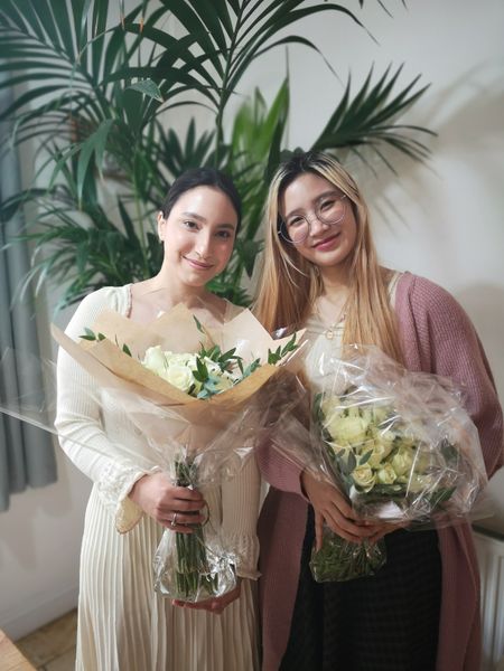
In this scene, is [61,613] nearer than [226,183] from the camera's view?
No

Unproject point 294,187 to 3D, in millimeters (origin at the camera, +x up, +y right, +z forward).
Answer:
(366, 104, 1102)

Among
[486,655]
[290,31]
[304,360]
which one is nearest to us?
[304,360]

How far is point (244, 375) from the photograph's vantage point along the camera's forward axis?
2.53ft

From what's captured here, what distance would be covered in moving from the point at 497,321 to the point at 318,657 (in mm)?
1172

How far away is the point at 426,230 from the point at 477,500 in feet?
3.47

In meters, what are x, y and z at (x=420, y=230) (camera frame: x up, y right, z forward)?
(0.39, 0.63, 1.67)

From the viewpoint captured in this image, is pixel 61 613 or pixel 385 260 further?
pixel 61 613

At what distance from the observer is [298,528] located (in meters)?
1.10

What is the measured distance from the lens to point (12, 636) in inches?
76.7

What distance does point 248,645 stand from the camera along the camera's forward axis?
3.81 feet

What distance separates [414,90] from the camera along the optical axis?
5.32ft

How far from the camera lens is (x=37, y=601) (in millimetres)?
2025

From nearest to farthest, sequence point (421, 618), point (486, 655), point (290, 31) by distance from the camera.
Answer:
1. point (421, 618)
2. point (486, 655)
3. point (290, 31)

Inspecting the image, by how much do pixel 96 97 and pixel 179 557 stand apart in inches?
56.8

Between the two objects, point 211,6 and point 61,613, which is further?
point 61,613

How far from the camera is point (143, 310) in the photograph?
3.53 ft

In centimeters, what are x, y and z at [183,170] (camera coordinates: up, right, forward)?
(78, -33, 211)

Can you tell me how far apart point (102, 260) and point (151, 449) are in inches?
39.6

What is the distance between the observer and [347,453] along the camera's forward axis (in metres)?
0.79

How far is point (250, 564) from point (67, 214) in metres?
1.65

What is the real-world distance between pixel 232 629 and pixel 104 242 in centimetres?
133

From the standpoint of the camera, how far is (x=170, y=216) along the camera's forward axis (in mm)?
1082
